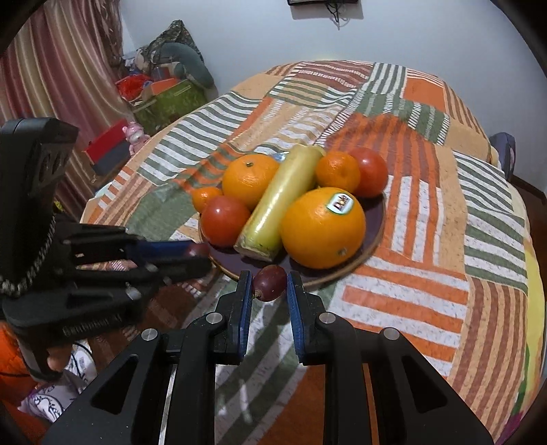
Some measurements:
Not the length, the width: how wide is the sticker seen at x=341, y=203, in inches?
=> About 0.5in
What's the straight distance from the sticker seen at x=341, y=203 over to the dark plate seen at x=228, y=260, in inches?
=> About 4.2in
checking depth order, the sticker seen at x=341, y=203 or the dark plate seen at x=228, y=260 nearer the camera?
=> The sticker
